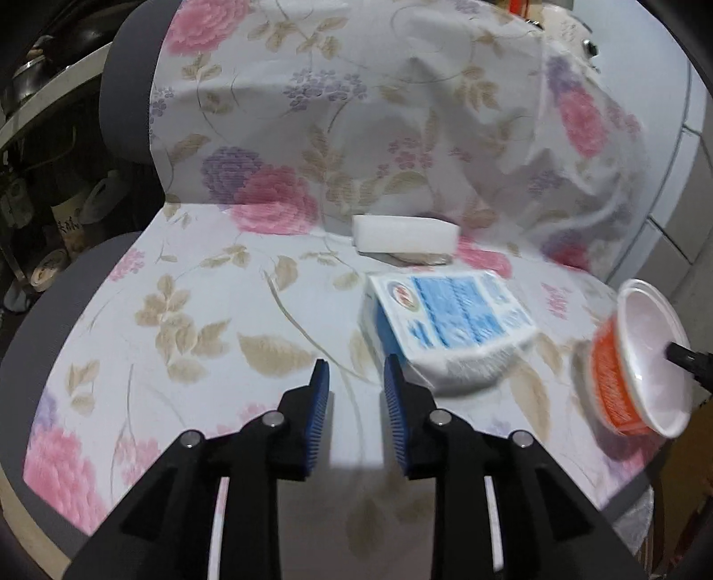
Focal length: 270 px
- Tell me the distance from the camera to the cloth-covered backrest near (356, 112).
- 22.2 centimeters
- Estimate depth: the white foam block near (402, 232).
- 25.4 centimeters
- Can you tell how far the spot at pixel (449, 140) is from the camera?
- 25.4 centimeters
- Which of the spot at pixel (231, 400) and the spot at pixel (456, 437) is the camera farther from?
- the spot at pixel (231, 400)
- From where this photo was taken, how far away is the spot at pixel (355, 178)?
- 27.7 centimeters
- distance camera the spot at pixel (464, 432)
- 7.1 centimeters
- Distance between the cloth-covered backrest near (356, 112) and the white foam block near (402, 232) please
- 13.0 centimeters
